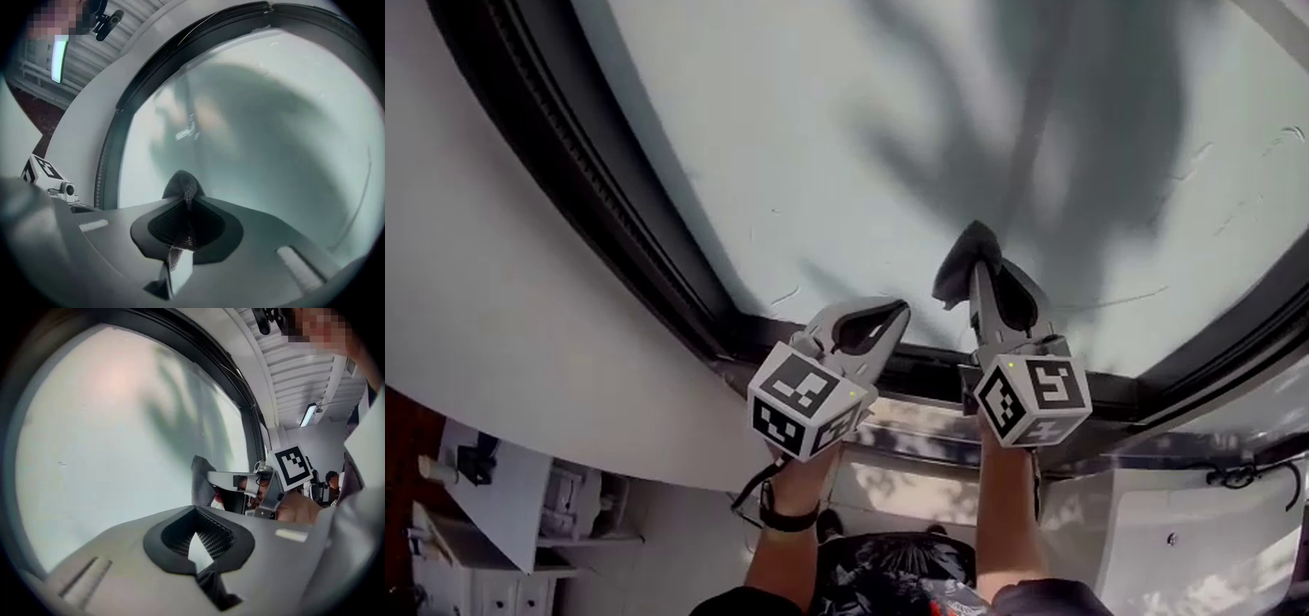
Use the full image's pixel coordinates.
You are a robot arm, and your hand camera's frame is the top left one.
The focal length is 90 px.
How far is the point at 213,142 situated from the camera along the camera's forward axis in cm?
12.2

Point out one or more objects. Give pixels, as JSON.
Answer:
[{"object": "glass", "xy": [259, 132]}, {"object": "cloth", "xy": [182, 185]}]

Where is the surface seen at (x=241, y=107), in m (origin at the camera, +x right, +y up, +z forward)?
(0.069, 0.062, 0.110)

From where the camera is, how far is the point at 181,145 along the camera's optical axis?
15.7 centimetres

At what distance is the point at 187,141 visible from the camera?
0.496 feet

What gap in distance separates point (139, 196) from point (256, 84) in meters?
0.331

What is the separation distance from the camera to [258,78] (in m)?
0.103

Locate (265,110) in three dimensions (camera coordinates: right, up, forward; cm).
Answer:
(9.2, 5.3, 8.9)

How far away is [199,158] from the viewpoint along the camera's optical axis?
5.03 inches

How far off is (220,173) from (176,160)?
0.264 feet

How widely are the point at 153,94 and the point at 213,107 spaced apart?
36.9cm

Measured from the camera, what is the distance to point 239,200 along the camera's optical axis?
8.3cm

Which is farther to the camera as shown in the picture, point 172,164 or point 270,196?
point 172,164

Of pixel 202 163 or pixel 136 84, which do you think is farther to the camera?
pixel 136 84

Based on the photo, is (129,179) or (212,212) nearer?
(212,212)

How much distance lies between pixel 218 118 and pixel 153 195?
18.4 centimetres

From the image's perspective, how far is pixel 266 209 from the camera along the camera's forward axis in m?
0.065

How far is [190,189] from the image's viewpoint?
0.103m
